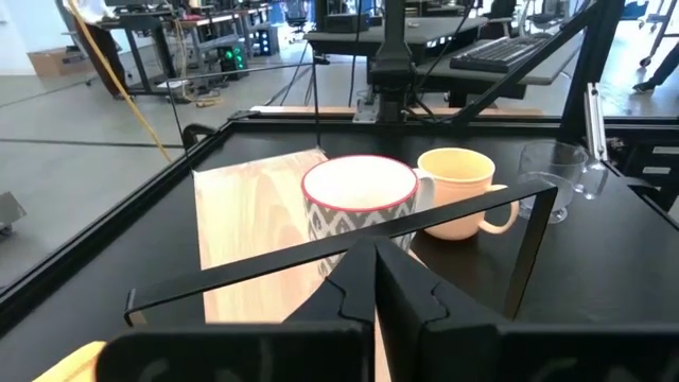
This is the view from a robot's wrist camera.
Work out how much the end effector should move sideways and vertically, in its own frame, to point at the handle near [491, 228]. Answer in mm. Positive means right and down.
[164, 119]

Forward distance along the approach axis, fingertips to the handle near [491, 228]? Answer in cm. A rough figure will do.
27

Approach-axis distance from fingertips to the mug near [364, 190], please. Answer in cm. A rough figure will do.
13

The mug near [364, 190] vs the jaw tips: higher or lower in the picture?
higher

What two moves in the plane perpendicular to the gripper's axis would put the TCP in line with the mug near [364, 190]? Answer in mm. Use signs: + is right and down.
[5, 24]

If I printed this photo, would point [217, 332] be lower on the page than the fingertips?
yes

